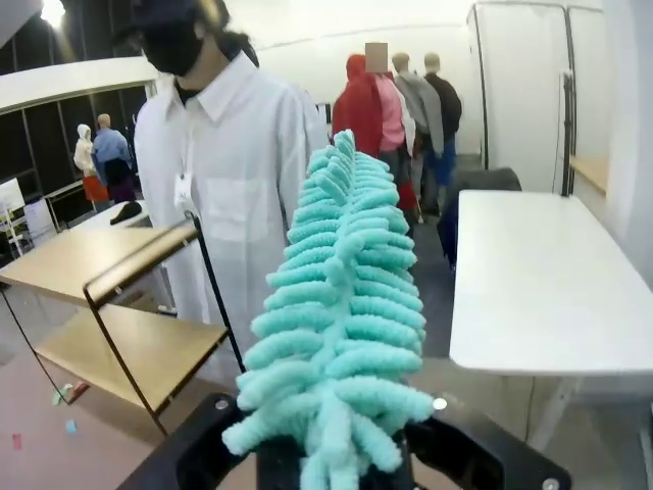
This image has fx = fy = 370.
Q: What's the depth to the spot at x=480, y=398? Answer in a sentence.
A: The spot at x=480, y=398 sits 1.49 m from the camera.
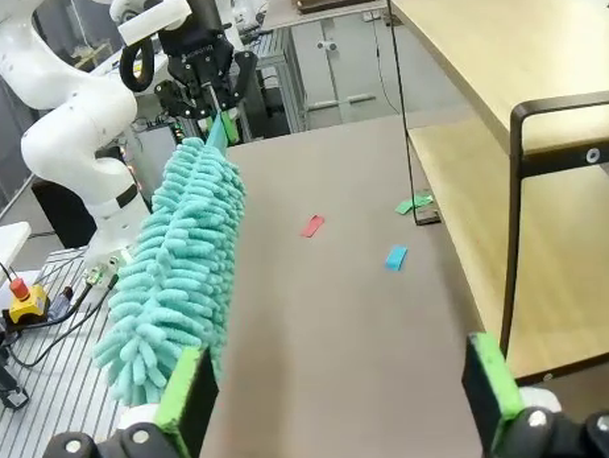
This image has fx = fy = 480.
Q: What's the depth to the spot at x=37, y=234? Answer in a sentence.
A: The spot at x=37, y=234 sits 2.93 m from the camera.
